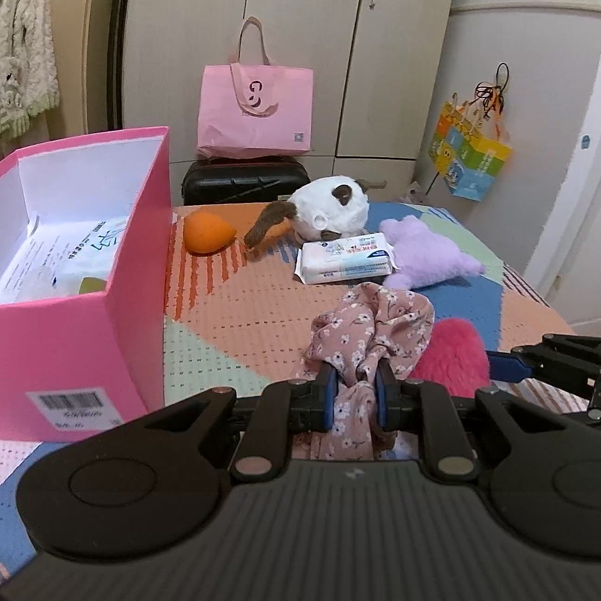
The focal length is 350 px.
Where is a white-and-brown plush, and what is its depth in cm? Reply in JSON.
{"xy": [329, 211], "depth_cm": 31.2}
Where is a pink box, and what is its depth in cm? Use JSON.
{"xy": [71, 333], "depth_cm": 10.3}
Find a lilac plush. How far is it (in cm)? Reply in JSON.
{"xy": [424, 254], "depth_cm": 31.3}
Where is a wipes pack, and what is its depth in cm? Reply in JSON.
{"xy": [345, 263], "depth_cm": 30.1}
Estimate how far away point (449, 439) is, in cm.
7.0
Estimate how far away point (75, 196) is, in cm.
29.1
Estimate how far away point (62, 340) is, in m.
0.102
